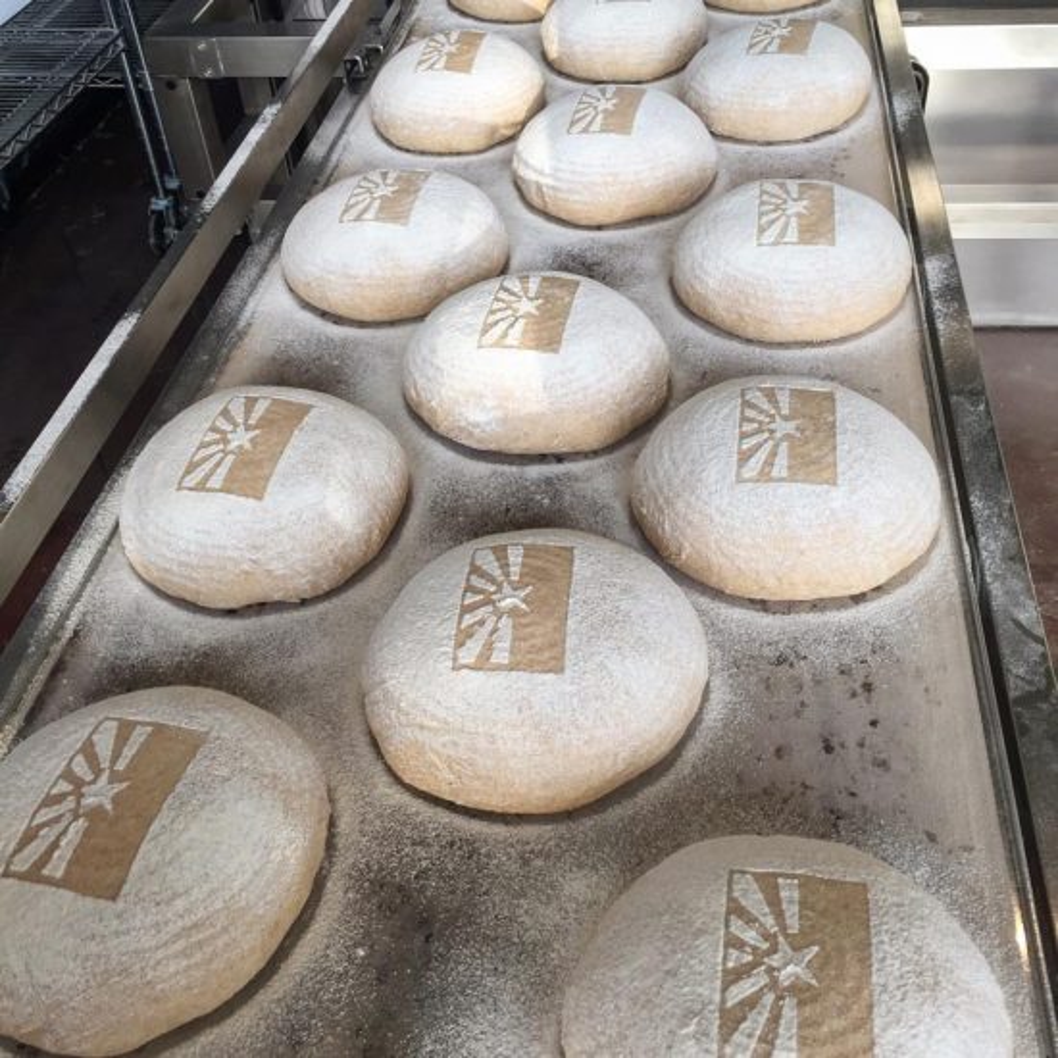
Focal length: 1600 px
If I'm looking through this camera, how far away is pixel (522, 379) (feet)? About 4.3 ft.
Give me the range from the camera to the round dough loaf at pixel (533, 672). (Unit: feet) About 3.6 ft.
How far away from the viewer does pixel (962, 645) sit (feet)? About 3.8 ft.
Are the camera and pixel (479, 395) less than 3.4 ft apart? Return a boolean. False
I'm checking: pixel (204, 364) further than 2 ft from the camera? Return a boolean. True
